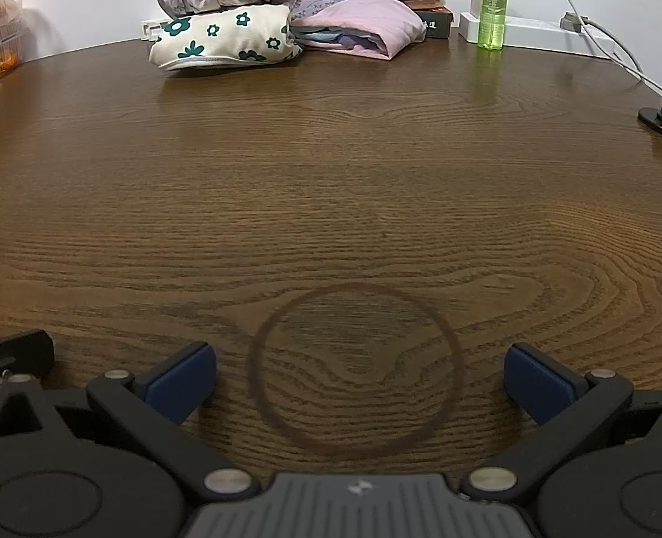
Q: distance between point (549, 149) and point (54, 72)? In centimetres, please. 65.6 centimetres
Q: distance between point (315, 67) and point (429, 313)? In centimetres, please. 33.0 centimetres
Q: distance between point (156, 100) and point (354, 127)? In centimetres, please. 20.2 centimetres
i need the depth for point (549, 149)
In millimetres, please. 282 millimetres
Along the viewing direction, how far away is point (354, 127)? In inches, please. 12.2 inches
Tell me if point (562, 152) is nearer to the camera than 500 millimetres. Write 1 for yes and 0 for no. 1
